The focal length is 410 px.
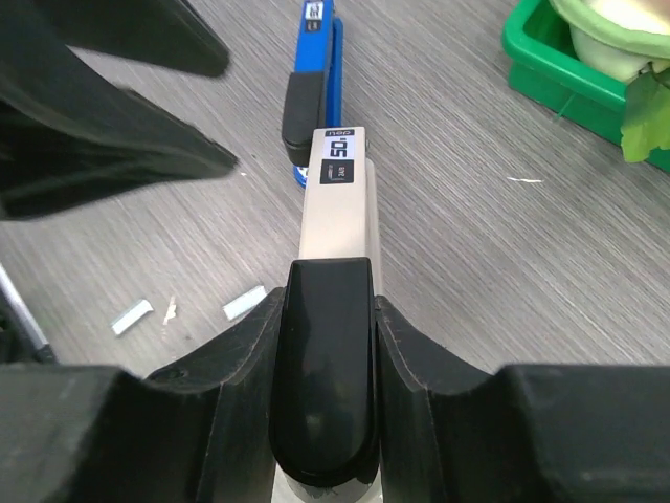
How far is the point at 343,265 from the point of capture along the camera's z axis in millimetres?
125

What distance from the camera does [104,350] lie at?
33.0 centimetres

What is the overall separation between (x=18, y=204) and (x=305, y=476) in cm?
11.9

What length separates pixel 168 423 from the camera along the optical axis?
50mm

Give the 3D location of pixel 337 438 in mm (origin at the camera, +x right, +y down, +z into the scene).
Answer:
(0, 44, 96)

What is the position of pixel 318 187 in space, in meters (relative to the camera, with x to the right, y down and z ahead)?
(-0.007, -0.024, 0.155)

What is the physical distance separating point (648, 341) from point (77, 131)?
1.091 feet

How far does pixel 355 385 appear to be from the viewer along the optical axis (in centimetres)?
10.4

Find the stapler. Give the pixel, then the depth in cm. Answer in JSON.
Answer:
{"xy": [335, 199], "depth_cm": 15.0}

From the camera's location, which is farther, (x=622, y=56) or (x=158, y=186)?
(x=158, y=186)

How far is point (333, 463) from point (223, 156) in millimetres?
112

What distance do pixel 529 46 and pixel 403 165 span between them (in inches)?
4.43

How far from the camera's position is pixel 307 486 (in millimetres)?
93

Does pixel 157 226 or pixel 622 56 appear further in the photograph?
pixel 157 226

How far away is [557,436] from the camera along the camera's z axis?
0.03m

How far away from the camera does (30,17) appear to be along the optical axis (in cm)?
7.9

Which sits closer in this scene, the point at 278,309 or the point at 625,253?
the point at 278,309

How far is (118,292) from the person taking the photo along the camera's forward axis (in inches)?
13.30
